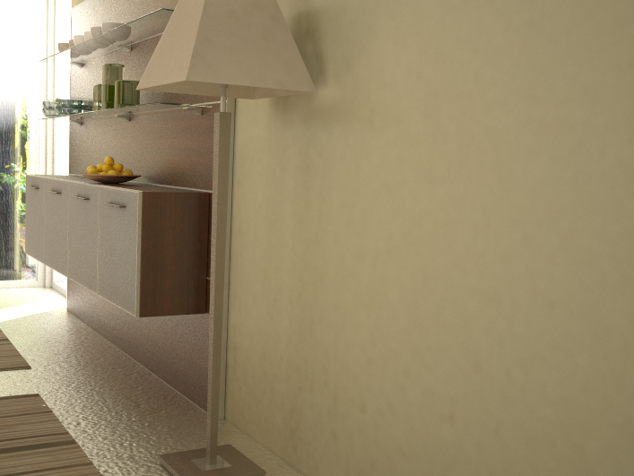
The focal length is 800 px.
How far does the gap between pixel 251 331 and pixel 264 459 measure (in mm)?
541

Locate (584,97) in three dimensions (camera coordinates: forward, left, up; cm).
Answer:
(191, -63, 33)

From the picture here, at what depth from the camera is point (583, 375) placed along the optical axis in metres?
1.92

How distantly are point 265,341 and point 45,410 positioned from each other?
3.80ft

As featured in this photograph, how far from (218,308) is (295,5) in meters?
1.20

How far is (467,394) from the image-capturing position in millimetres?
2261

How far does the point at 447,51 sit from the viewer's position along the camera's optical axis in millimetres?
2321

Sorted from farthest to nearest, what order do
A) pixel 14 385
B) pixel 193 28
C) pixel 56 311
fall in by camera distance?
pixel 56 311 → pixel 14 385 → pixel 193 28

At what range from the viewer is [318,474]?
9.67 ft

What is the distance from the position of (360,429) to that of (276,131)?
4.02 ft

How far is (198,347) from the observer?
12.5ft

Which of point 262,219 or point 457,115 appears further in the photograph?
point 262,219

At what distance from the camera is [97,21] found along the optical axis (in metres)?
5.20

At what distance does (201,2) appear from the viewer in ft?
8.81

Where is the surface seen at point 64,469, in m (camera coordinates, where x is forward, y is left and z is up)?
(2.95, 0.95, -0.87)

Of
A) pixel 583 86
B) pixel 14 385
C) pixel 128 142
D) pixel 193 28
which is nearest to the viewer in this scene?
pixel 583 86

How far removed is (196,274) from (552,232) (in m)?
2.04

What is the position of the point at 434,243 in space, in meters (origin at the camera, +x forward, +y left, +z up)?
(2.37, -0.35, -0.02)

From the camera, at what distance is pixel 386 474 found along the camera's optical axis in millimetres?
2590

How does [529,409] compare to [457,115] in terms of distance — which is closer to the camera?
[529,409]

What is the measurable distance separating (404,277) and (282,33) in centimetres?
98

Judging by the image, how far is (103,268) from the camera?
3.96 metres

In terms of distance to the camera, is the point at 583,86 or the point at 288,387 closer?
the point at 583,86
